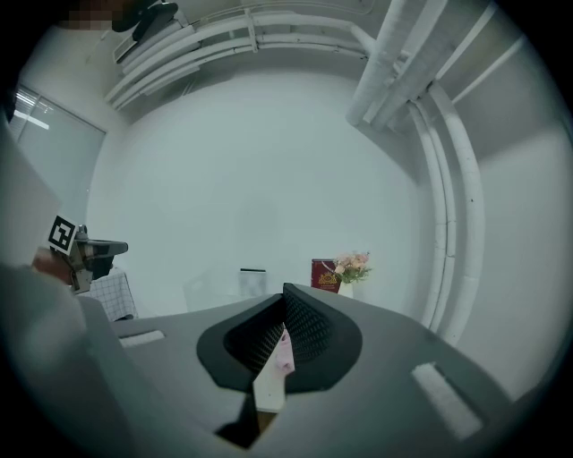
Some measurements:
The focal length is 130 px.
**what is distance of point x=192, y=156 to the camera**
32.2 in

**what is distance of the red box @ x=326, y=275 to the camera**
28.6 in

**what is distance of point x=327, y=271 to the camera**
28.7 in

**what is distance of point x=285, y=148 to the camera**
31.4 in

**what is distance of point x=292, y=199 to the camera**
30.9 in

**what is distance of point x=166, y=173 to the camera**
32.4 in

